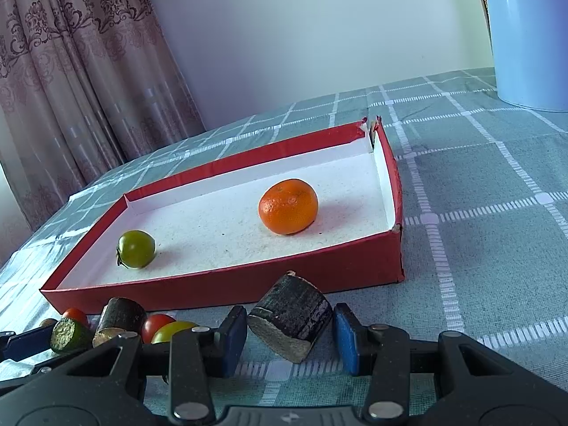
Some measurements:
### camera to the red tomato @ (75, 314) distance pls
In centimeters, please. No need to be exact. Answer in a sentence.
The camera sees the red tomato @ (75, 314) at a depth of 22 centimeters.

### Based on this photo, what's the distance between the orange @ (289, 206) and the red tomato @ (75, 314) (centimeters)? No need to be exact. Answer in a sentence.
In the real scene, the orange @ (289, 206) and the red tomato @ (75, 314) are separated by 19 centimeters, point to point.

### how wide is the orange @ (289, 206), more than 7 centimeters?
no

